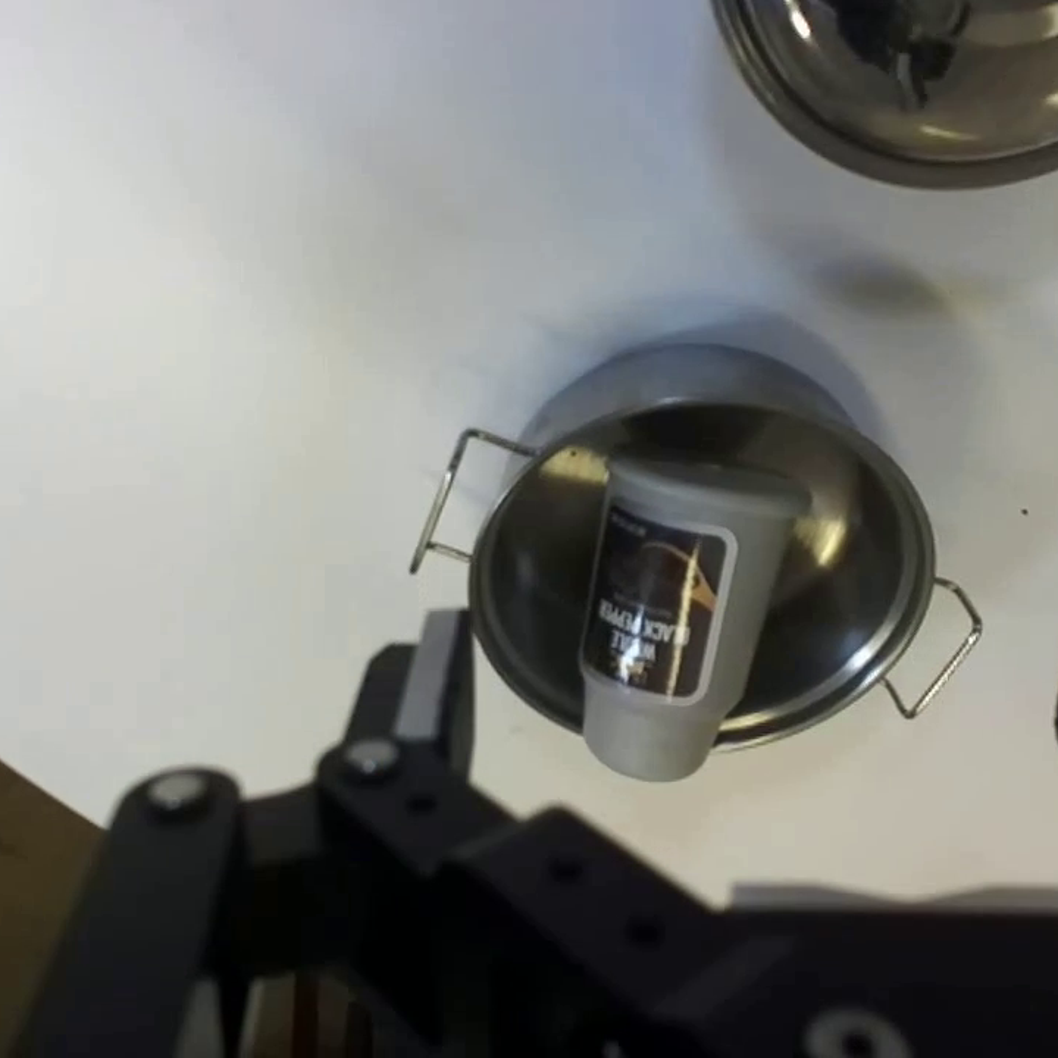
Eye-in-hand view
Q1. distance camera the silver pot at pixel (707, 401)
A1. Maybe 21.3 centimeters.

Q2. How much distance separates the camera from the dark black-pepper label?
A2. 22.3 centimeters.

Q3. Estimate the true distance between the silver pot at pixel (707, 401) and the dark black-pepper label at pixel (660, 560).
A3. It's about 3.4 centimeters.

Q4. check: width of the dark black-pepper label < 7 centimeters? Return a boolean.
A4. True

